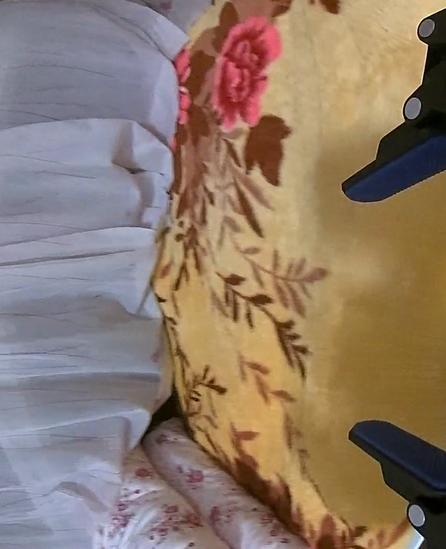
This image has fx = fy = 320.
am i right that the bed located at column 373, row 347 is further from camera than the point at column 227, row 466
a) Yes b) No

b)

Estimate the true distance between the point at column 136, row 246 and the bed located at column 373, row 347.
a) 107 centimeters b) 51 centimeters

b)

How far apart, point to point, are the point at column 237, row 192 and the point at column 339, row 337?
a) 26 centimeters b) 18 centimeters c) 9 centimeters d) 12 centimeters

a)

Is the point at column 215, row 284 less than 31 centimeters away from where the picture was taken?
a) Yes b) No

b)

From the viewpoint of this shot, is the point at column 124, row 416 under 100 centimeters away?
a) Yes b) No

a)

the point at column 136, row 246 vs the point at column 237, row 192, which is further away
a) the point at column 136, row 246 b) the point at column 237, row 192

a)

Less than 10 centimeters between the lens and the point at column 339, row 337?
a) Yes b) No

b)

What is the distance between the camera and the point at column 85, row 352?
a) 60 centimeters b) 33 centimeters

a)

